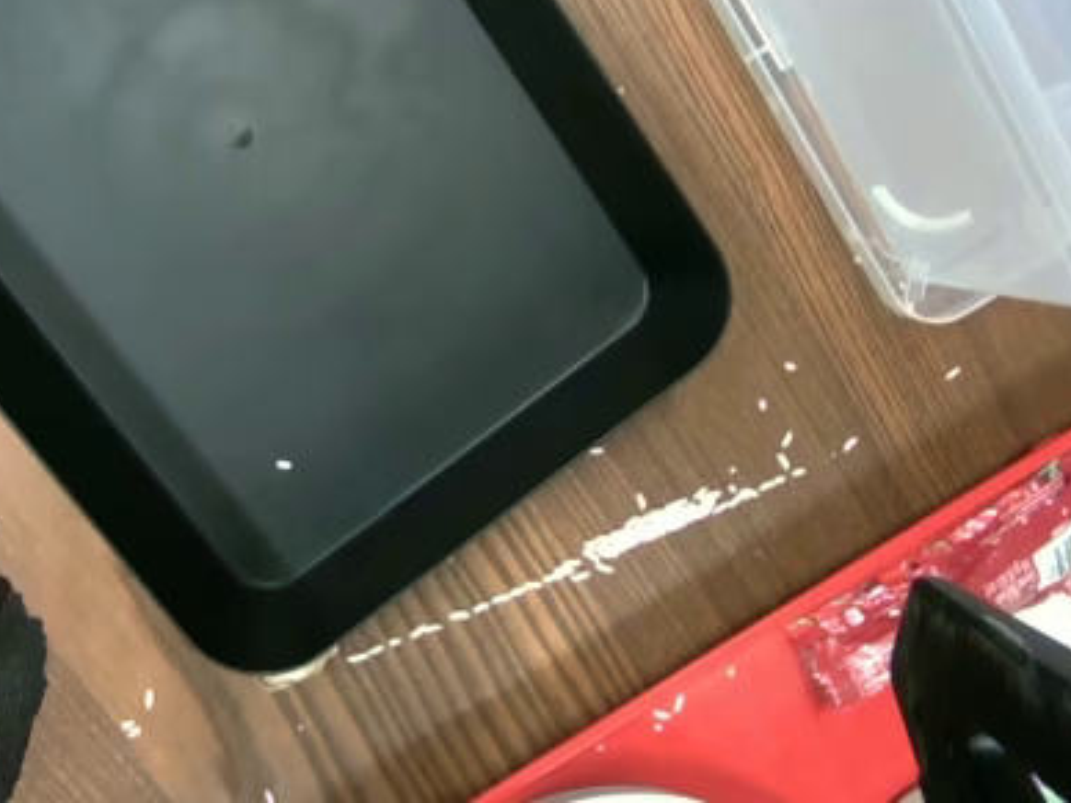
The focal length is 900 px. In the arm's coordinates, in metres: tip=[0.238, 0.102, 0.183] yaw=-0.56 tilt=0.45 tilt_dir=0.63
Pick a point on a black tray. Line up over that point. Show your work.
Black tray: at (155, 56)
Spot straight below the gripper: (357, 387)
Error right in the picture ~ -0.062 m
Error up in the picture ~ 0.103 m
Picture right, in the arm's axes = (cos(yaw), sin(yaw)) = (cos(-0.56), sin(-0.56)) = (0.847, -0.531)
Picture up, in the arm's axes = (-sin(yaw), cos(yaw)) = (0.531, 0.847)
Move = error right * picture right + error up * picture up = -0.062 * (0.847, -0.531) + 0.103 * (0.531, 0.847) = (0.002, 0.120) m
Target = tip + move = (0.238, 0.102) + (0.002, 0.120) = (0.240, 0.222) m
Length of the move = sqrt(0.002**2 + 0.120**2) = 0.120 m
Lined up before moving (within 0.02 m)? 0.120 >= 0.02, so no
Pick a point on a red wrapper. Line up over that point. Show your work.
Red wrapper: at (1033, 550)
Spot straight below the gripper: (357, 387)
Error right in the picture ~ 0.249 m
Error up in the picture ~ -0.064 m
Picture right, in the arm's axes = (cos(yaw), sin(yaw)) = (cos(-0.56), sin(-0.56)) = (0.847, -0.531)
Picture up, in the arm's axes = (-sin(yaw), cos(yaw)) = (0.531, 0.847)
Move = error right * picture right + error up * picture up = 0.249 * (0.847, -0.531) + (-0.064) * (0.531, 0.847) = (0.177, -0.186) m
Target = tip + move = (0.238, 0.102) + (0.177, -0.186) = (0.415, -0.084) m
Length of the move = sqrt(0.177**2 + (-0.186)**2) = 0.257 m
Lined up before moving (within 0.02 m)? 0.257 >= 0.02, so no
